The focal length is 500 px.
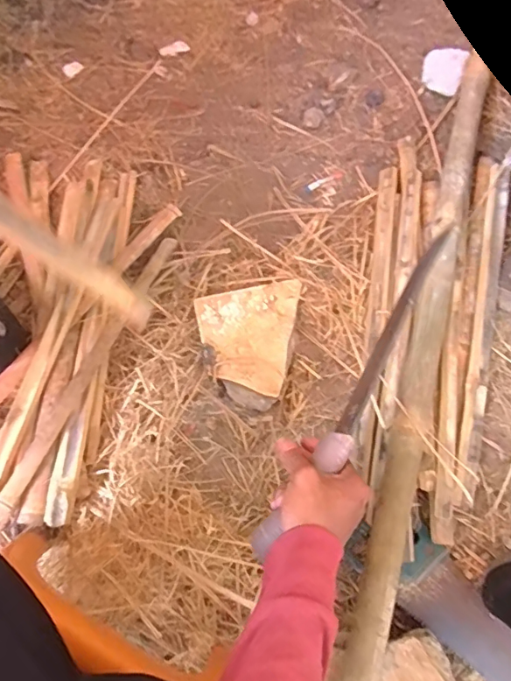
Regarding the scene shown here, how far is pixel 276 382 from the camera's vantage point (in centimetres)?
66.9

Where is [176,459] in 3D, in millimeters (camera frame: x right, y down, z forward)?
(-106, 159, 671)

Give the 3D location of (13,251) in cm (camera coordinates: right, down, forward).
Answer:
(-36.4, -13.4, 75.2)

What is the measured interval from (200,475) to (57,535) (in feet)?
0.610

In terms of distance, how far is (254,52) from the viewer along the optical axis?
0.856 m

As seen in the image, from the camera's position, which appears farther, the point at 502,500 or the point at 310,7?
the point at 310,7

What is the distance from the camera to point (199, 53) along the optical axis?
0.852m

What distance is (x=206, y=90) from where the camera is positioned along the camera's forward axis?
839mm

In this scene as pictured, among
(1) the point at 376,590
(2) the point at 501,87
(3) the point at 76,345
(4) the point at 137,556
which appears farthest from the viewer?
(2) the point at 501,87

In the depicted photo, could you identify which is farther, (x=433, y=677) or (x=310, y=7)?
(x=310, y=7)

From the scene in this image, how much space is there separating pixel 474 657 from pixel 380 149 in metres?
0.721

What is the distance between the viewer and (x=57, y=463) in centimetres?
60.3

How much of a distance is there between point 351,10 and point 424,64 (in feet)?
0.560

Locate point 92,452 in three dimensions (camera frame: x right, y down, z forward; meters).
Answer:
(-0.211, 0.144, 0.645)

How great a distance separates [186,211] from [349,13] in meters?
0.470

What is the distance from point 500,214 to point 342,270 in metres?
0.247

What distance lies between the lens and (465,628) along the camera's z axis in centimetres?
60.5

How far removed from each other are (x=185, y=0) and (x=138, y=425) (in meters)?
0.749

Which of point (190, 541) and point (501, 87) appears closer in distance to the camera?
point (190, 541)

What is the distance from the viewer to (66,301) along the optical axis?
25.73 inches

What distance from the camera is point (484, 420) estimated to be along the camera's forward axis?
66.7 centimetres

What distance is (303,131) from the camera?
0.809 meters

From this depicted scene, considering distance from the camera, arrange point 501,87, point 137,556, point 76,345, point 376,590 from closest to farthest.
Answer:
point 376,590 → point 137,556 → point 76,345 → point 501,87
